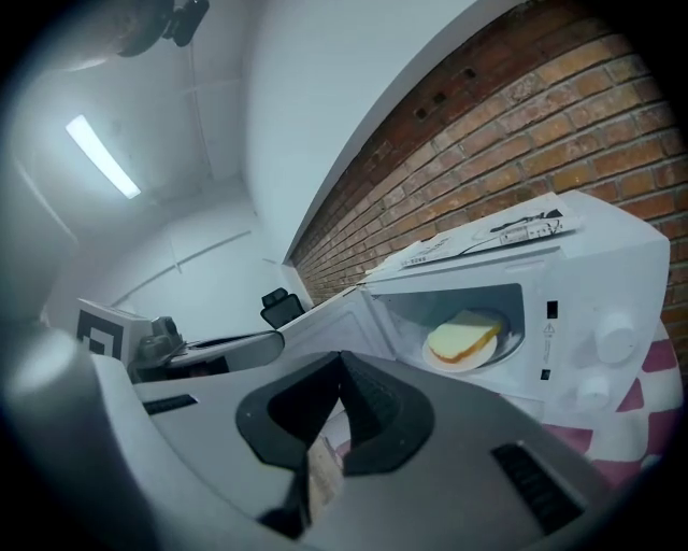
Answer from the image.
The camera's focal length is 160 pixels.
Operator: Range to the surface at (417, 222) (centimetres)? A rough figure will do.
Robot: Roughly 56 cm
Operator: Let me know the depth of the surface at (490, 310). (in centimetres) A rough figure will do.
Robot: Roughly 32 cm
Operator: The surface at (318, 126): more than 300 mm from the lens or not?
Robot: Yes
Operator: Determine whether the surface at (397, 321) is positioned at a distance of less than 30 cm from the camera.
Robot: No
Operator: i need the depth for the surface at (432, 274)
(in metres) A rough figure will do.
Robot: Roughly 0.20 m
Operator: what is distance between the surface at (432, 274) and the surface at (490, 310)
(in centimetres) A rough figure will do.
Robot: Roughly 29 cm
